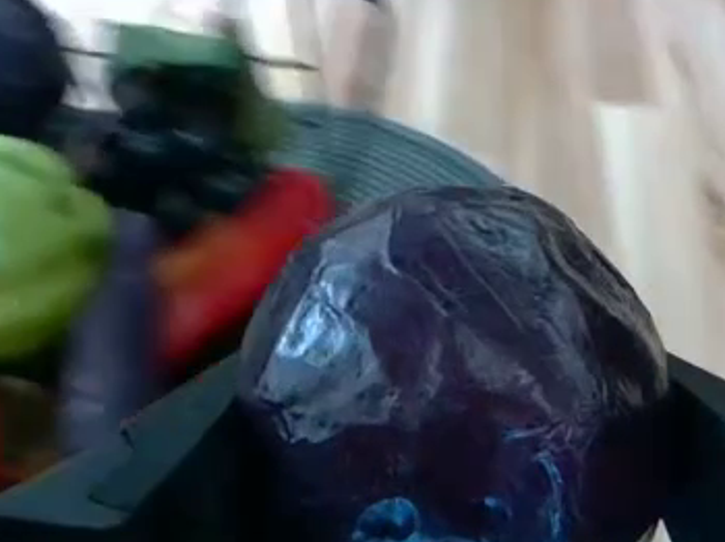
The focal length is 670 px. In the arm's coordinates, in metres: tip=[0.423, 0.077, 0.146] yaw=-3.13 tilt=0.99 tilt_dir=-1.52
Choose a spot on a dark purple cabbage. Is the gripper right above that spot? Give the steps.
Dark purple cabbage: at (452, 402)
Where the gripper would land: (468, 381)
Error right in the picture ≈ -0.002 m
Error up in the picture ≈ -0.017 m
Picture right, in the arm's axes = (cos(yaw), sin(yaw)) = (cos(-3.13), sin(-3.13)) = (-1.000, -0.012)
Picture up, in the arm's axes = (-sin(yaw), cos(yaw)) = (0.012, -1.000)
Move = error right × picture right + error up × picture up = -0.002 × (-1.000, -0.012) + (-0.017) × (0.012, -1.000) = (0.002, 0.017) m
Target = tip + move = (0.423, 0.077) + (0.002, 0.017) = (0.425, 0.094) m
Length of the move = √(0.002² + 0.017²) = 0.017 m
Lined up (within 0.02 m)? 0.017 < 0.02, so yes
